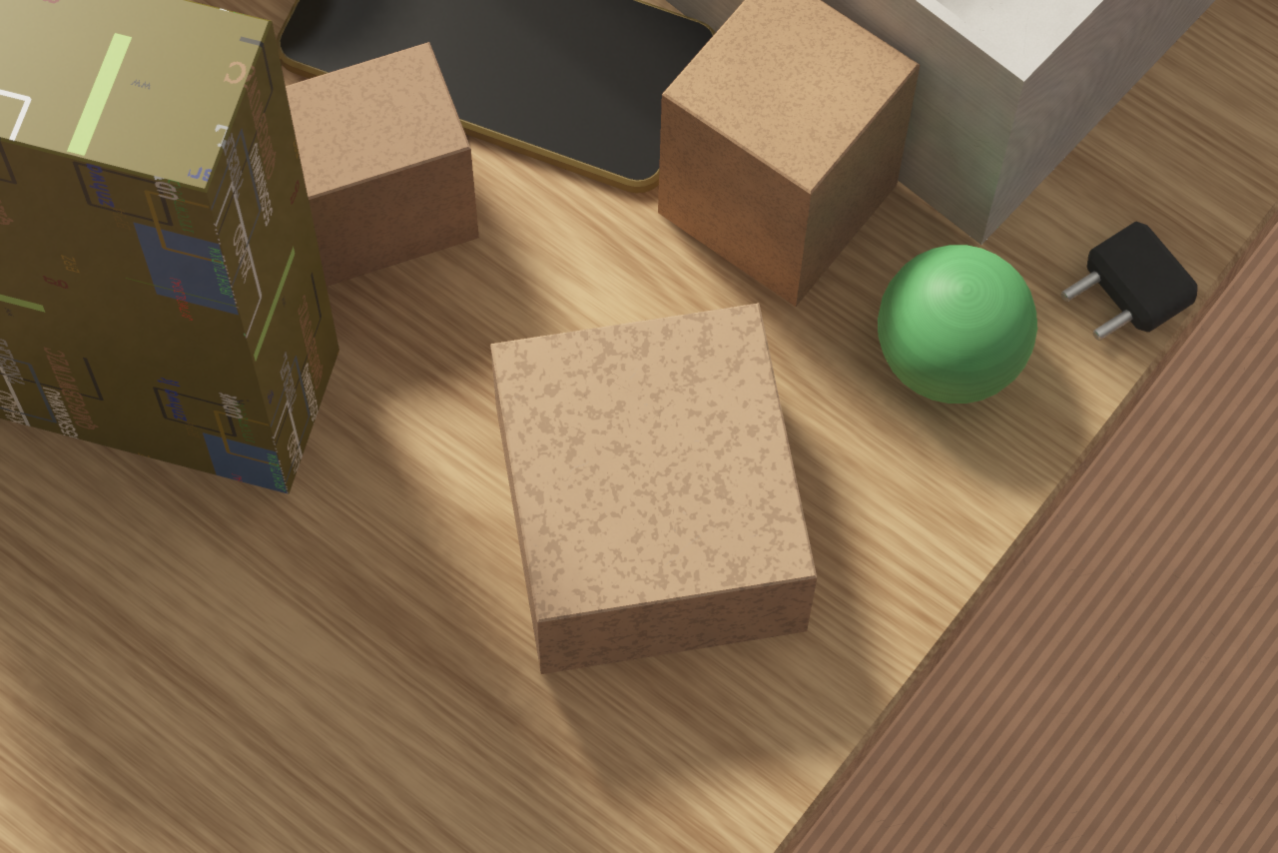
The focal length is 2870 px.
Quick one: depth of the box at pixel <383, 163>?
The distance from the camera to the box at pixel <383, 163> is 100.1 cm.
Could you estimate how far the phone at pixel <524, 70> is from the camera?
The distance between the camera and the phone at pixel <524, 70> comes out to 108.7 cm.
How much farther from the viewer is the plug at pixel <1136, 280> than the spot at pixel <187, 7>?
The plug at pixel <1136, 280> is more remote from the camera than the spot at pixel <187, 7> by 20.9 cm.
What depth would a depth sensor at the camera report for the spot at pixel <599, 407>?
The z-distance from the camera to the spot at pixel <599, 407> is 98.1 cm.
